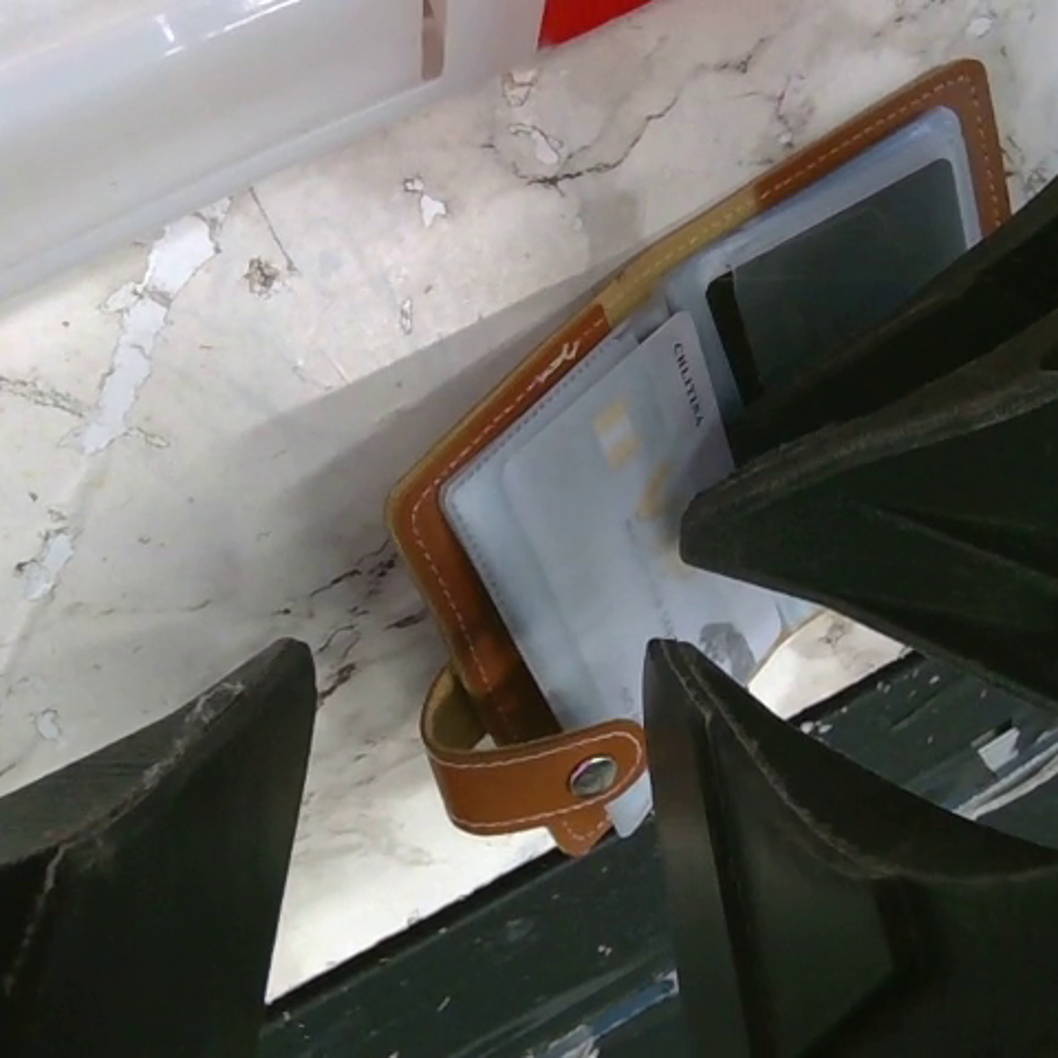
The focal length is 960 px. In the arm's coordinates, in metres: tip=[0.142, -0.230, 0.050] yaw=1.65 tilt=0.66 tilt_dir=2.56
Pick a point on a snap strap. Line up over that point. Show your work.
Snap strap: pixel (534, 776)
Spot straight below the gripper: (427, 600)
Gap right in the image ~ 0.011 m
Gap up in the image ~ -0.026 m
Image right, in the arm's axes = (cos(yaw), sin(yaw)) = (cos(1.65), sin(1.65)) = (-0.079, 0.997)
Image up, in the arm's axes = (-sin(yaw), cos(yaw)) = (-0.997, -0.079)
Move = gap right * image right + gap up * image up = 0.011 * (-0.079, 0.997) + (-0.026) * (-0.997, -0.079) = (0.025, 0.013) m
Goal = tip + move = (0.142, -0.230) + (0.025, 0.013) = (0.167, -0.217) m
Length of the move = sqrt(0.025**2 + 0.013**2) = 0.028 m
Lined up already (within 0.02 m)? 0.028 >= 0.02, so no
